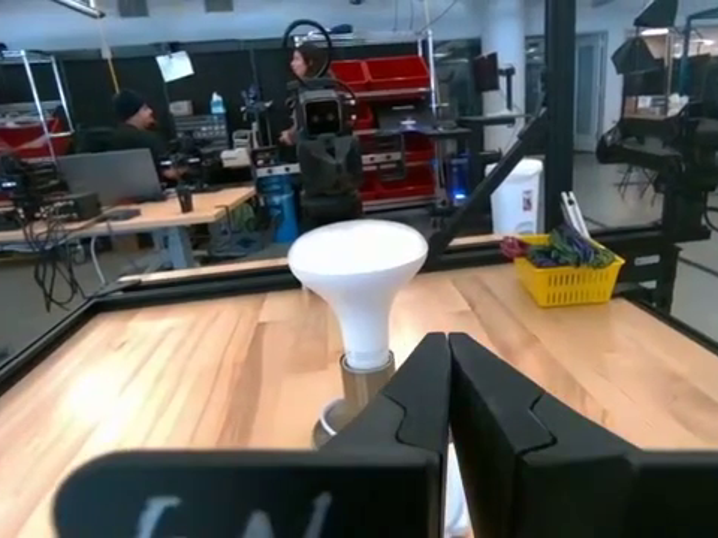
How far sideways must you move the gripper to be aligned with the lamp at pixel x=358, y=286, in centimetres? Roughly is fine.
4 cm left
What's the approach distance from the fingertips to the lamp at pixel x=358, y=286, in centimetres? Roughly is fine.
18 cm
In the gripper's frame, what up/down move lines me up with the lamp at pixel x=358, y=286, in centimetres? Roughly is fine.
5 cm down
